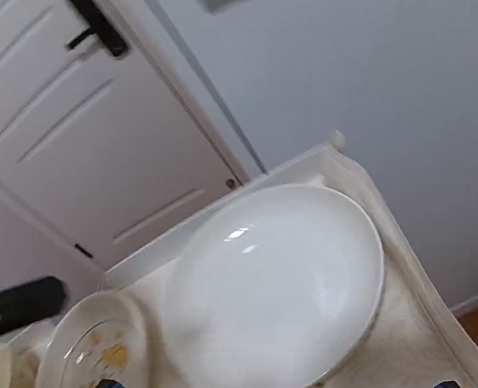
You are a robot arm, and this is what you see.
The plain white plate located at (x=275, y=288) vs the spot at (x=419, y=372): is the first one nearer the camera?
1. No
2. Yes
1
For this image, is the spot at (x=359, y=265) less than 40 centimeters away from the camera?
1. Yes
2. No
1
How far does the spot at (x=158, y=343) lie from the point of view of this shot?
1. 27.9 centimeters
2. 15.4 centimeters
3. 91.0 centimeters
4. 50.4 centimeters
1
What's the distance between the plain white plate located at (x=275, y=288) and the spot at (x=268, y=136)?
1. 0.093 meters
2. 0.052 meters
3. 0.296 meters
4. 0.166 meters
4
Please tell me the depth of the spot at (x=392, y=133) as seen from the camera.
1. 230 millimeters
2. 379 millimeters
2
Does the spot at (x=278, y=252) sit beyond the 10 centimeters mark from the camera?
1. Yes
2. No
1
